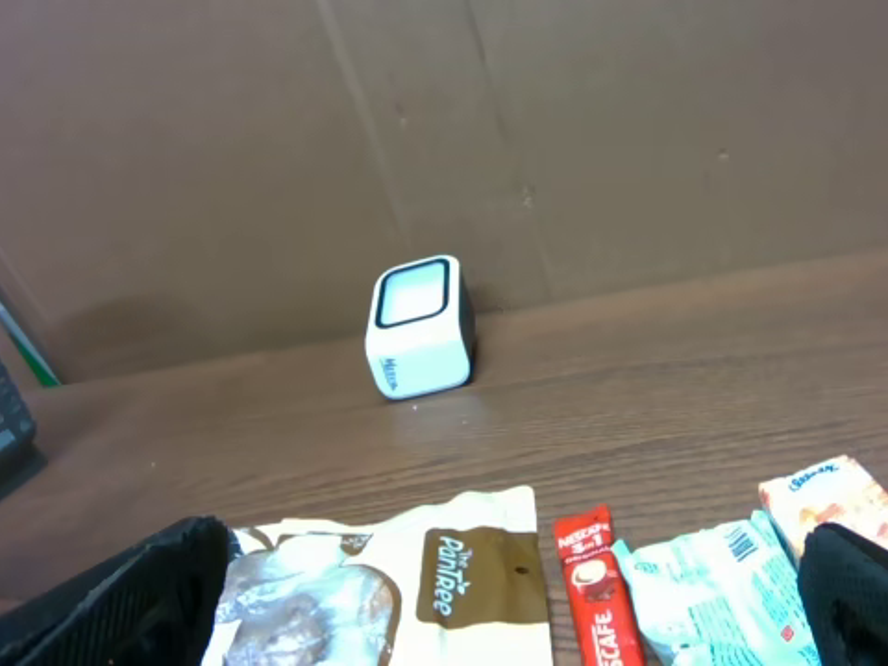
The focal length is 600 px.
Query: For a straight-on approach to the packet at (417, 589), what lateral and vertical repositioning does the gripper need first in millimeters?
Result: Slide 52 mm to the left and 177 mm down.
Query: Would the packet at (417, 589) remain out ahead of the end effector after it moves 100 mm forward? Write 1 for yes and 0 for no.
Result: 1
